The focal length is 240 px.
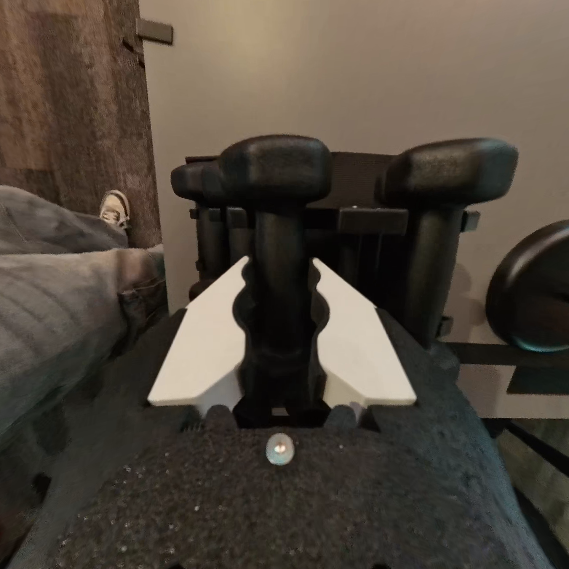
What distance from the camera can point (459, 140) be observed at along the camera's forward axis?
4.25 inches

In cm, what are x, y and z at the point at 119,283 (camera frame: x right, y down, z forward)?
(-27.3, -0.2, 39.6)

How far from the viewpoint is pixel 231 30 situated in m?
0.31

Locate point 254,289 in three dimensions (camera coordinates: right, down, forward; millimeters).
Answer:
(-17, 3, 136)

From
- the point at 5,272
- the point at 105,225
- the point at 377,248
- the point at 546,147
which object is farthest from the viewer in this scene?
the point at 105,225

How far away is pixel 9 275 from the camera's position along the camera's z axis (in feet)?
0.89

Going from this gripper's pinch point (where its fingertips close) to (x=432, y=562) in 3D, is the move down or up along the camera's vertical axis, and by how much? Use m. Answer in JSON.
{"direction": "down", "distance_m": 0.058}

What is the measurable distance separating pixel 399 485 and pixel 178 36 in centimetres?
48.0

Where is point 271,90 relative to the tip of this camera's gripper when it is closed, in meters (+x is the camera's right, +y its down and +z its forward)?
(-0.018, -0.257, 0.182)

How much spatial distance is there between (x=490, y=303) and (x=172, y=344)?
551 mm

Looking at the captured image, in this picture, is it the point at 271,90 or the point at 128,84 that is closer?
the point at 271,90

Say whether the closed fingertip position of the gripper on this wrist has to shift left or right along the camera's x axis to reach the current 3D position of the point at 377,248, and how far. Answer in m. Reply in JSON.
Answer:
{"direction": "right", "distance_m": 0.055}

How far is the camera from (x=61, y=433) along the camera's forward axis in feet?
4.43

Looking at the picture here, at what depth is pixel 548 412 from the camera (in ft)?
1.75

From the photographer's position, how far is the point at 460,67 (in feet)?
1.10

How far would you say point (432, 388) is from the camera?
0.215 feet

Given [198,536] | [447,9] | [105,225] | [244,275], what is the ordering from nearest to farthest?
[198,536] → [244,275] → [447,9] → [105,225]

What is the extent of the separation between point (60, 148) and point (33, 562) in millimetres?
1369

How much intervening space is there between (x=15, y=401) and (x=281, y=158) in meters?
0.35

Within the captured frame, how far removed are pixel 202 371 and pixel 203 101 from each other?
398 mm

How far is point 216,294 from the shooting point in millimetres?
101

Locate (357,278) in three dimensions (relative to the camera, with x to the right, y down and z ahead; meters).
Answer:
(0.045, -0.004, 0.148)

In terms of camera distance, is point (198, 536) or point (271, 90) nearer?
point (198, 536)

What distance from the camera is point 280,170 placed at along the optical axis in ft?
0.34

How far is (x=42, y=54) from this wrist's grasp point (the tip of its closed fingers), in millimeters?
1382

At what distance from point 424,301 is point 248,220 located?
0.363 ft
